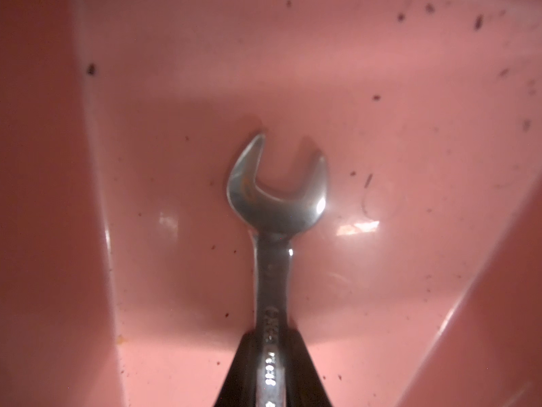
- Need depth of the wrench from the camera. I need it in inches.
= 2.8
- How far is the point at (97, 260) from where the picture was taken, in inches?
= 3.1
- Does this frame include the storage box?
= yes
